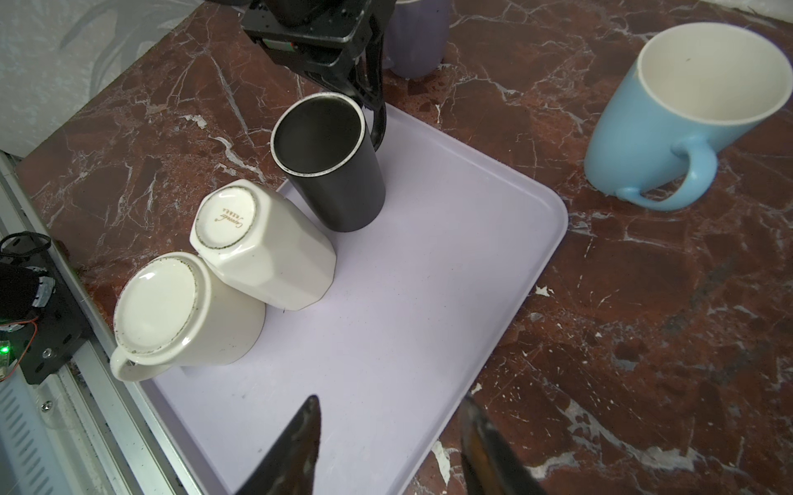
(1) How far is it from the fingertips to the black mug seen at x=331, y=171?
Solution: approx. 6.6 in
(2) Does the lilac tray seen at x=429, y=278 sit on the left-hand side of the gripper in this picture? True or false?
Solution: false
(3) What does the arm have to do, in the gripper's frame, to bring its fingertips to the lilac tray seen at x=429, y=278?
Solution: 1.5 in to the right, then 2.2 in down, then 6.6 in forward
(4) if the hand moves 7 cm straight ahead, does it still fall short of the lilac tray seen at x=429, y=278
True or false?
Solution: true
